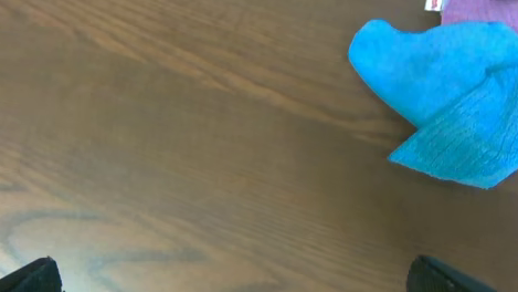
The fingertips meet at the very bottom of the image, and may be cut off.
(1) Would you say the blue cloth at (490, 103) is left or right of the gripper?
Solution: Right, that's it.
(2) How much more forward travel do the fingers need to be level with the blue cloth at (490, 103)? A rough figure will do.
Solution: Close to 29 cm.
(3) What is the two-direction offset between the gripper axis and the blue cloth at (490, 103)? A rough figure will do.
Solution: Move the gripper 28 cm right and 4 cm down.
